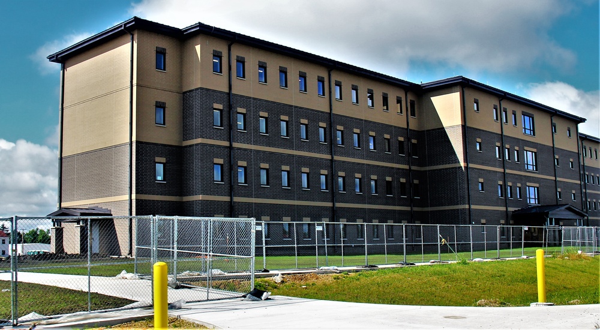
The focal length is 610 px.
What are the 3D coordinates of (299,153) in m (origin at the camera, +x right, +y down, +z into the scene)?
(-0.06, -0.76, 41.47)

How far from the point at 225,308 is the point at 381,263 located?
1653 cm

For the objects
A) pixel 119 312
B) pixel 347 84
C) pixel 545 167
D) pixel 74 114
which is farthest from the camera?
pixel 545 167

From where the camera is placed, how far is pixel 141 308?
44.6 feet

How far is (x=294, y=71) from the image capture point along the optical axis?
41781 millimetres

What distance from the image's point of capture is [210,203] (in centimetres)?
3544

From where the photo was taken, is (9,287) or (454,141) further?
(454,141)

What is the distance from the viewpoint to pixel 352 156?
149ft

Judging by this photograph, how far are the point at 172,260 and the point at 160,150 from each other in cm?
2085

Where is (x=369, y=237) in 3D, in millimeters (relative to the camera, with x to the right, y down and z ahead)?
(5111, 5377, 44656)

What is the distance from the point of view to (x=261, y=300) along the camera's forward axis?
15484 millimetres

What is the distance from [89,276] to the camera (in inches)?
517

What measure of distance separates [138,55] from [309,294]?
21.7m

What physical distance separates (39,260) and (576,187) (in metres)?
59.5

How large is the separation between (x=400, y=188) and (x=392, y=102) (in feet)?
22.9

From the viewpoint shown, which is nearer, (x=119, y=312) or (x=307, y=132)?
(x=119, y=312)

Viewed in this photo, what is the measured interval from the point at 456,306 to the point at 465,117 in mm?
36567

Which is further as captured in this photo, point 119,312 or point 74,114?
point 74,114

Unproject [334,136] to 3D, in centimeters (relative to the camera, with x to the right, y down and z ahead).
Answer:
(251, -208, 4412)

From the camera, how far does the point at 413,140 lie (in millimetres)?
51344

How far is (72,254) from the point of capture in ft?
113

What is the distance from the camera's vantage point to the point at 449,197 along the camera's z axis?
164ft

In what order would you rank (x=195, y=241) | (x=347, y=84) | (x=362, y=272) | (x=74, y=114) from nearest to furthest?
(x=362, y=272) < (x=195, y=241) < (x=74, y=114) < (x=347, y=84)
